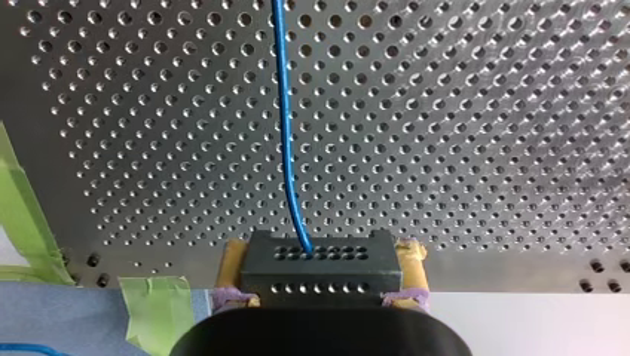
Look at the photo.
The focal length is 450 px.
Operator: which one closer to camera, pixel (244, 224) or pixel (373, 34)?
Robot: Pixel (373, 34)
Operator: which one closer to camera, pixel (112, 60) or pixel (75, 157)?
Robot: Pixel (112, 60)
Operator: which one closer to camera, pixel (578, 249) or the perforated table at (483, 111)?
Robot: The perforated table at (483, 111)
